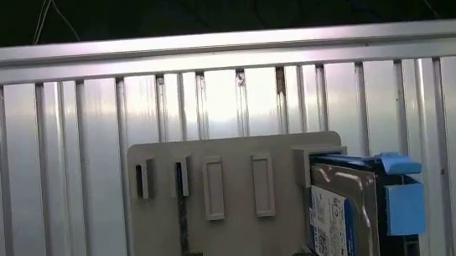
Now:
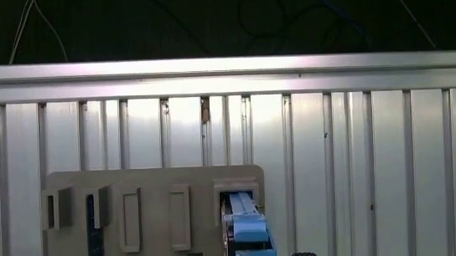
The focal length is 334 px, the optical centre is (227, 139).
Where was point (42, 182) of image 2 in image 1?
[121, 156]
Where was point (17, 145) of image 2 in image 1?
[95, 120]
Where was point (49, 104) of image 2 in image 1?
[126, 78]
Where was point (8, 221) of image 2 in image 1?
[89, 195]
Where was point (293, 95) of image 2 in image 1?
[365, 63]
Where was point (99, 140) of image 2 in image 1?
[177, 113]
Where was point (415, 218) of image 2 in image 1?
out of view
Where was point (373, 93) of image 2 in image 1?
[442, 59]
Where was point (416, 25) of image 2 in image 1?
[431, 13]
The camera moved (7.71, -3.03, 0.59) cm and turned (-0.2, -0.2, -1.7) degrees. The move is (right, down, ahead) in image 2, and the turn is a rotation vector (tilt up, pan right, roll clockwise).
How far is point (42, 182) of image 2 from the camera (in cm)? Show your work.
In image 1: (121, 156)
Lens distortion: small
With the camera's turn undone = (121, 156) rotated by (0.2, 0.2, 1.7) degrees = (122, 152)
Disparity in x = 122 - 42 = 80 px
Pixels from centre = 122 - 227 = -105 px
Depth = (focal length × move right - pixels from centre × move ahead) / disparity = (334 × 7.71 - (-105) × 0.59) / 80 = (2575.14 - (-61.95)) / 80 = 2637.09 / 80 = 33.0 cm
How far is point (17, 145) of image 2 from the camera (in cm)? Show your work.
In image 1: (95, 120)
Lens distortion: small
With the camera's turn undone = (95, 120) rotated by (0.2, 0.2, 1.7) degrees = (97, 115)
Disparity in x = 97 - 17 = 80 px
Pixels from centre = 97 - 227 = -130 px
Depth = (focal length × move right - pixels from centre × move ahead) / disparity = (334 × 7.71 - (-130) × 0.59) / 80 = (2575.14 - (-76.7)) / 80 = 2651.84 / 80 = 33.1 cm
